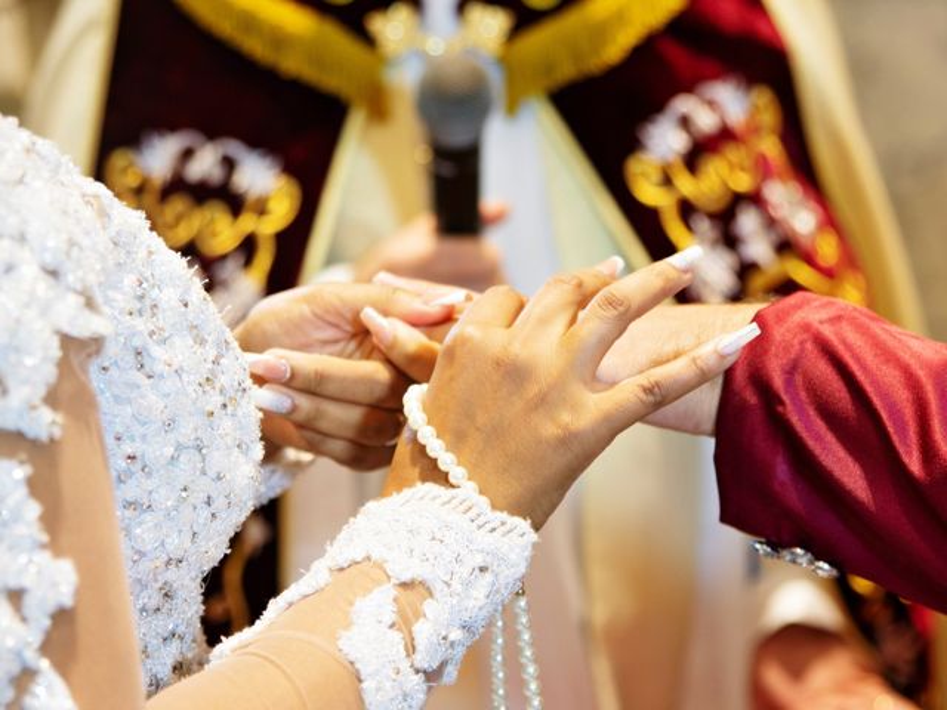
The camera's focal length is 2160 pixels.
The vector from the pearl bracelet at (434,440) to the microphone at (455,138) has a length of 18 in.
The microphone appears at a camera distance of 56 in.
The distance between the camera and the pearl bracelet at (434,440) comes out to 40 in.
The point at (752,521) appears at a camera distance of 43 in.
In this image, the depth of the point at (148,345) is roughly 38 in.
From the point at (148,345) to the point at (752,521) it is 13 in.
